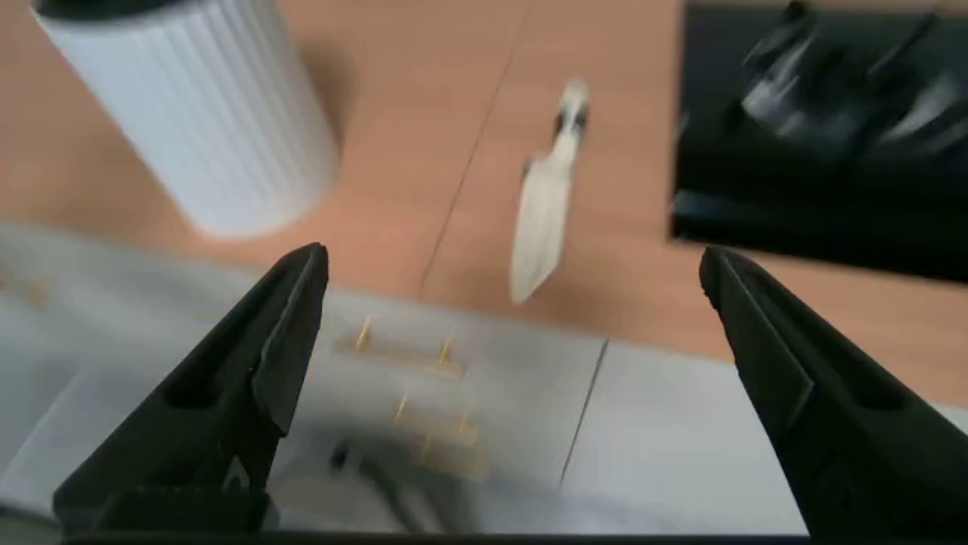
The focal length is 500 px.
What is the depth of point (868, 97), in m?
0.505
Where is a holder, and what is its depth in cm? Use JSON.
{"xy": [198, 112], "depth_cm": 33.2}
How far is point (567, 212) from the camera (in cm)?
45.4
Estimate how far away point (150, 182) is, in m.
0.503
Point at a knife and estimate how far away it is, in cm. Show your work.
Position in the image: (548, 205)
Opposite edges: (522, 187), (568, 196)
Size in the image = sqrt((568 - 522)**2 + (196 - 187)**2) = 47 px
Actual size ~ 4.4 cm
Distance = focal length * actual size / size in the image = 500 * 4.4 / 47 = 46.8 cm
